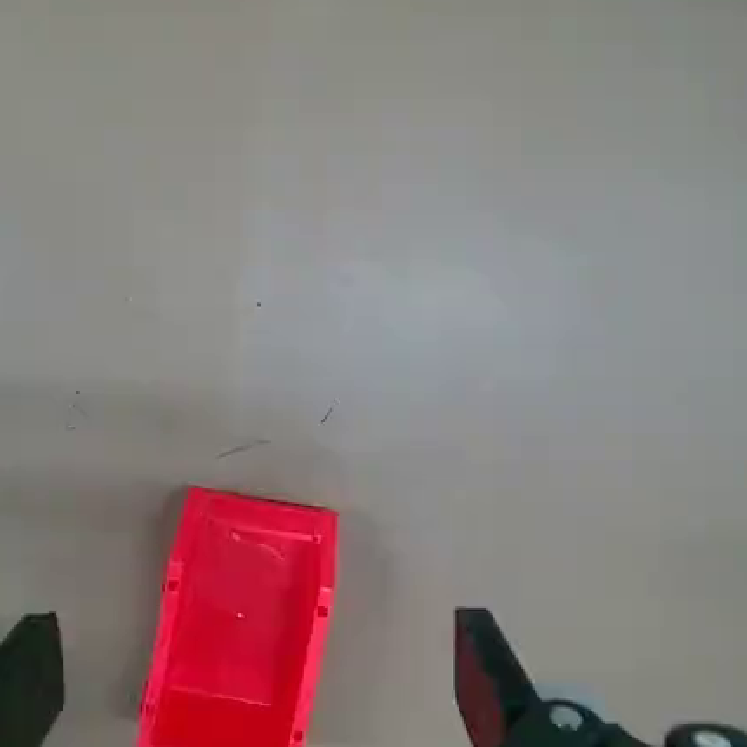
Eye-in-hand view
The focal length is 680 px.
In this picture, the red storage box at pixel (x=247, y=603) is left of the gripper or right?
My answer: left.

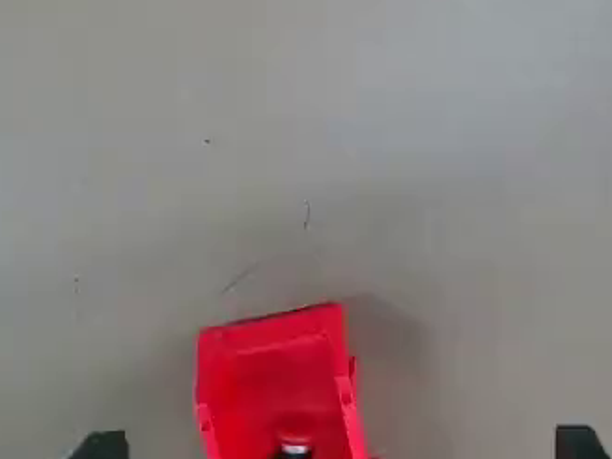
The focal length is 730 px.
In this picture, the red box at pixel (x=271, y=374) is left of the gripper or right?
My answer: left.

